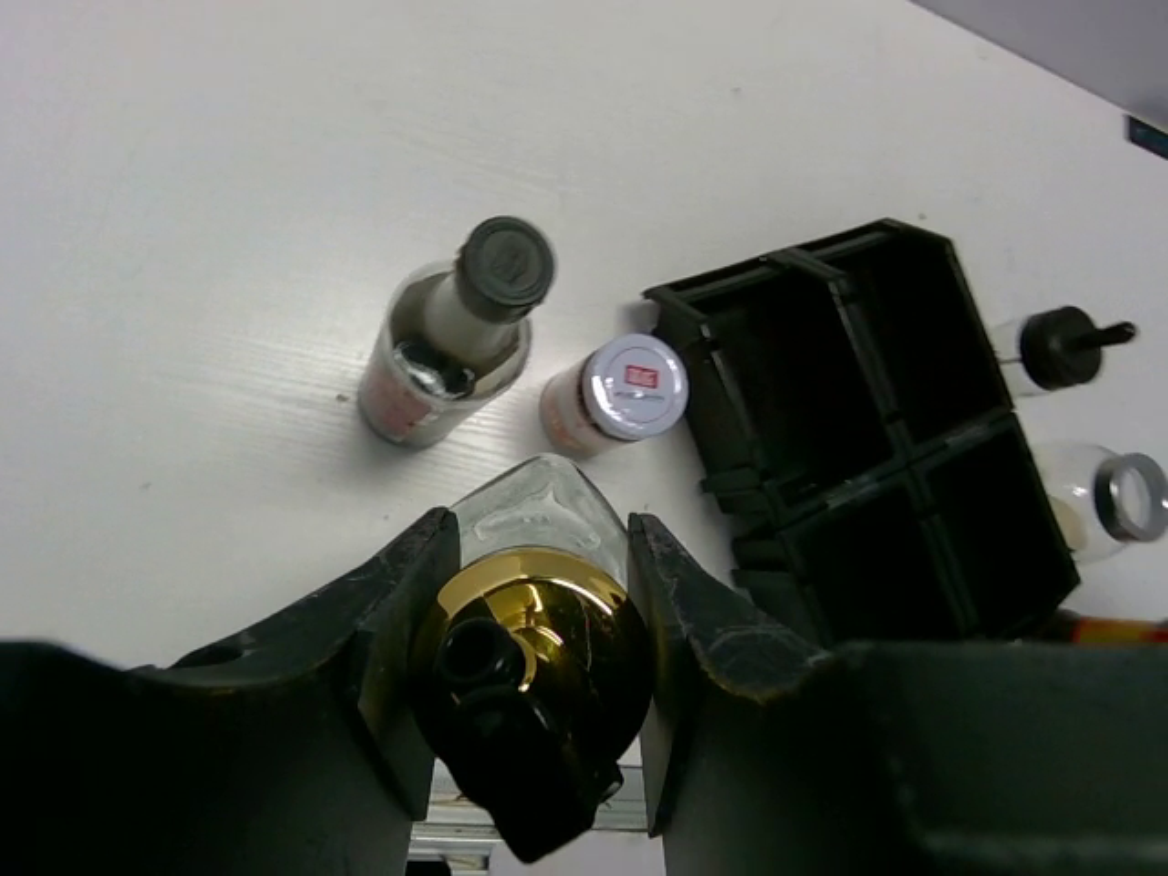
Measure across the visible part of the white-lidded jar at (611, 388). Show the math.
Physical span ~ 5.5 cm
Edge pixels: (598, 350), (629, 441)
Span in the image = sqrt((629 - 598)**2 + (441 - 350)**2) = 96 px
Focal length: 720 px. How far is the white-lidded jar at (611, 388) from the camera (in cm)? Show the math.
Depth = focal length * physical span / span in the image = 720 * 5.5 / 96 = 41.2 cm
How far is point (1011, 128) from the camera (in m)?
0.698
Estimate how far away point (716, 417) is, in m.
0.474
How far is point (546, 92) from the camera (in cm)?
52.4
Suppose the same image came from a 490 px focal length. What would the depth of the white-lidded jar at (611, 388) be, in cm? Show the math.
Depth = focal length * physical span / span in the image = 490 * 5.5 / 96 = 28.1 cm
